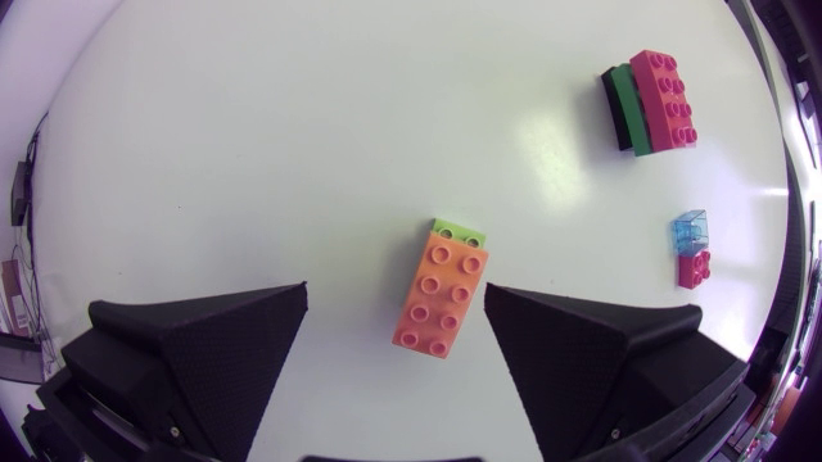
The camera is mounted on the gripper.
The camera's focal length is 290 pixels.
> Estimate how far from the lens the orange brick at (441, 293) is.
14.2 cm
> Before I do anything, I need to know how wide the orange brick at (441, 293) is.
3.0 cm
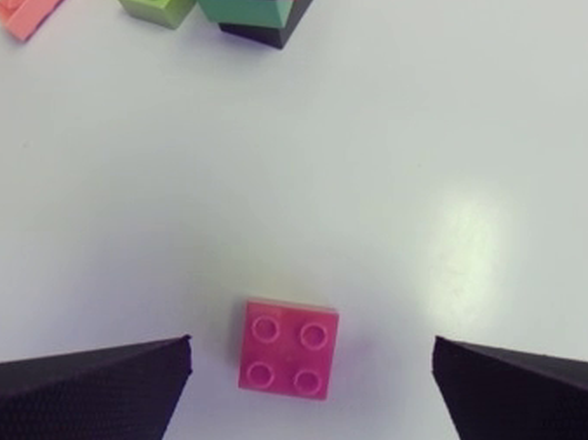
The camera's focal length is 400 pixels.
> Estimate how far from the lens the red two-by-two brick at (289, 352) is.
12.8 cm
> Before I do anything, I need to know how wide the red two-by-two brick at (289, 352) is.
3.1 cm
